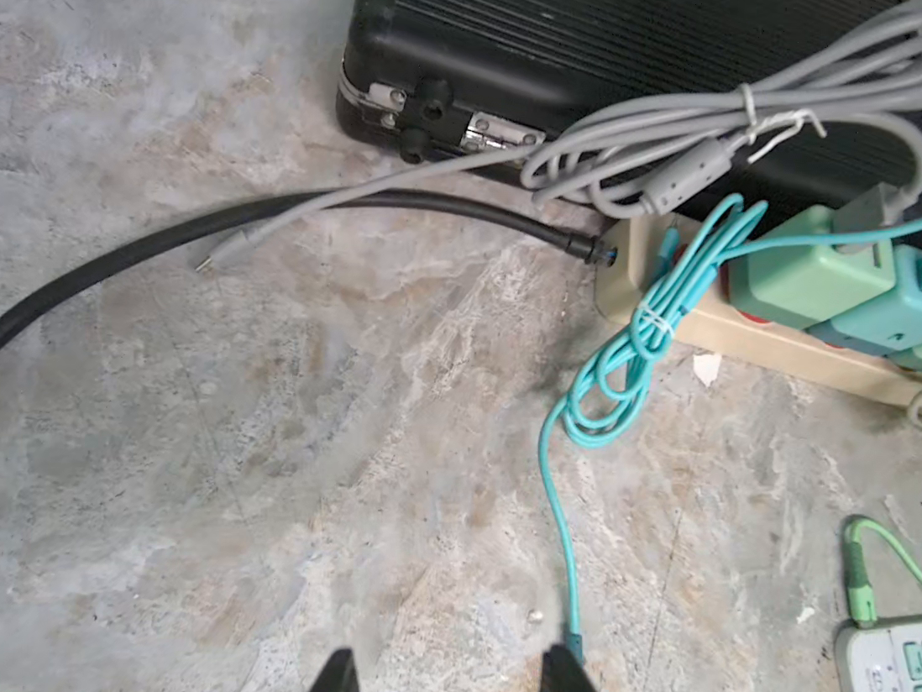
The lateral move that lines the hand up with the cream power strip is 12.3 centimeters right.
The cream power strip sits 26.1 centimeters from the camera.
